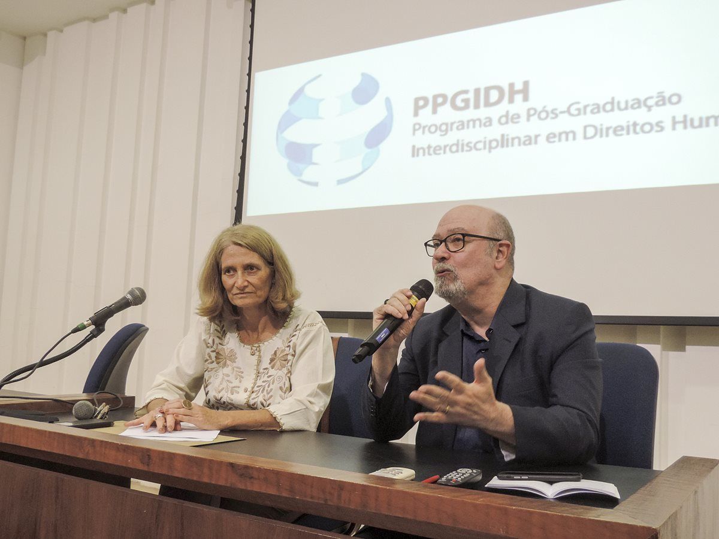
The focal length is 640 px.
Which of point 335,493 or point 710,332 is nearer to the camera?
point 335,493

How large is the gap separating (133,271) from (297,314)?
2.54 meters

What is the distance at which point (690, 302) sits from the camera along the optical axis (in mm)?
2541

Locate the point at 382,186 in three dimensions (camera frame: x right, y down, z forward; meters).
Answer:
(0.12, -0.43, 3.31)

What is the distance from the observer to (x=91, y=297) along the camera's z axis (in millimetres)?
4535

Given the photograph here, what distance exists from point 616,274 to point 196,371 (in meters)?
1.75

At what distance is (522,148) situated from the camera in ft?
9.52

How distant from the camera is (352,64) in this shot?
352 centimetres

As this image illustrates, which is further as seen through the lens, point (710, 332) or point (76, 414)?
point (710, 332)

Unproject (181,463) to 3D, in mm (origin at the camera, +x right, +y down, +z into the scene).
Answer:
(-326, 356, 1175)

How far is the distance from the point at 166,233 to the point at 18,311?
5.33 feet

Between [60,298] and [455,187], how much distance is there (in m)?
3.18

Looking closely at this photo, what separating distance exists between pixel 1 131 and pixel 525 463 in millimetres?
5136

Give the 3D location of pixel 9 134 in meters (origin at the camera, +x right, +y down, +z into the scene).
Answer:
(-2.80, -1.08, 5.14)

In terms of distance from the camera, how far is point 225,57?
4.12 metres

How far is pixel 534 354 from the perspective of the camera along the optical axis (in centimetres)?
164

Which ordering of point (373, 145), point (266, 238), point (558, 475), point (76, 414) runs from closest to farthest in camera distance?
point (558, 475)
point (76, 414)
point (266, 238)
point (373, 145)

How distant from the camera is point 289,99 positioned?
3727 millimetres

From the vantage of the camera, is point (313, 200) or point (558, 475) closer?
point (558, 475)

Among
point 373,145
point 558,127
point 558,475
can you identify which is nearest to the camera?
point 558,475

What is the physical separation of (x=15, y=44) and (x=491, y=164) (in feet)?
13.8

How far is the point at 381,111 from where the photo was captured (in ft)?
11.0

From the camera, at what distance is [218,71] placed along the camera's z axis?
4152 millimetres
